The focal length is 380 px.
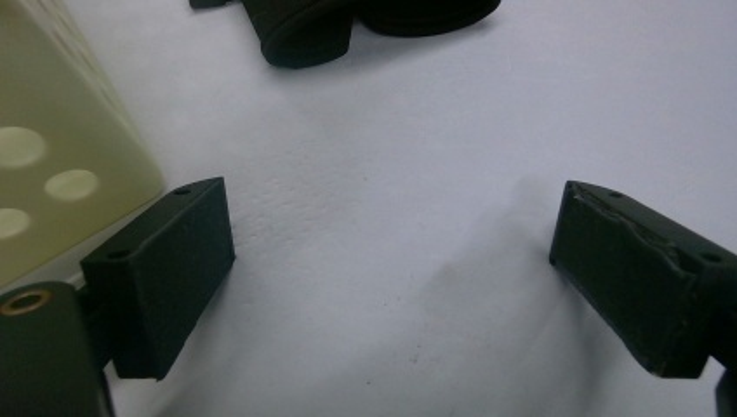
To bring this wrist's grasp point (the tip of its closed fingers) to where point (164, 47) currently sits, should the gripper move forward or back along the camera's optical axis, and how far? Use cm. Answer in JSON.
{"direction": "forward", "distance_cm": 1.9}

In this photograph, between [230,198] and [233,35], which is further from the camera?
[233,35]

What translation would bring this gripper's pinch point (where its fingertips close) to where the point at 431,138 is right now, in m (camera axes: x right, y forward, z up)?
(0.010, 0.006, 0.024)

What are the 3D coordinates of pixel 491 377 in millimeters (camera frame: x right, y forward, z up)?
(29, 89, -40)

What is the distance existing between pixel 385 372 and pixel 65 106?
0.086 metres

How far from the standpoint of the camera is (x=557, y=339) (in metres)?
0.093

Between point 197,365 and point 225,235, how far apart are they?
31mm

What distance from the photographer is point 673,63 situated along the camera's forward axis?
0.135 metres

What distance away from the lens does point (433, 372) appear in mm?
89

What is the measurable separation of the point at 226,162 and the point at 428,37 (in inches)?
3.31

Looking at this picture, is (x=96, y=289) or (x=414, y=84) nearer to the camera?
(x=96, y=289)

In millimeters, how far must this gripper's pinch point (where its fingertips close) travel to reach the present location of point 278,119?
49

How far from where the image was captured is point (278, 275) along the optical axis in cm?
9.8

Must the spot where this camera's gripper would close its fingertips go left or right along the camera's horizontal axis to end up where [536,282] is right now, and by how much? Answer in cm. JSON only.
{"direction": "right", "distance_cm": 3.4}

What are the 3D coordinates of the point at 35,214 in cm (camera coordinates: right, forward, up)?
(-7.3, 8.2, -0.1)

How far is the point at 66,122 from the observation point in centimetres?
7.2

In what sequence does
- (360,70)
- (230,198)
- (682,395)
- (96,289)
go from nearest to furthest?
(96,289)
(682,395)
(230,198)
(360,70)

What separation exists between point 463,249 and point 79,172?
0.305 ft

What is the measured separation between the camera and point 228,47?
0.131 meters

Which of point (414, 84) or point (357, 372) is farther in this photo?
point (414, 84)

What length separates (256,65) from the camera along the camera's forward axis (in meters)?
0.128

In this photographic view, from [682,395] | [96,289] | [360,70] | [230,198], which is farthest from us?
[360,70]

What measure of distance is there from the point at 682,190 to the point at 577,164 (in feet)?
0.102

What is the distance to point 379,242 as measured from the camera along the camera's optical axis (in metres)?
0.102

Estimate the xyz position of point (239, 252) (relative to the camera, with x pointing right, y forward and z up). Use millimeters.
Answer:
(-35, 101, -12)

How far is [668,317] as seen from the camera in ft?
0.201
